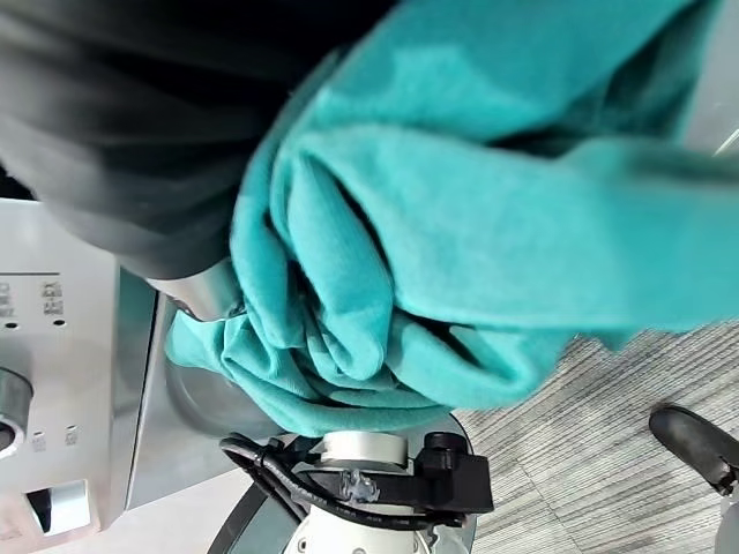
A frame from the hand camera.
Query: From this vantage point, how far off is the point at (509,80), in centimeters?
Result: ~5.9 cm
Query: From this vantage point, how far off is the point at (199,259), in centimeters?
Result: ~9.6 cm
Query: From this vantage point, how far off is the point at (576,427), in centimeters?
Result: ~68.9 cm
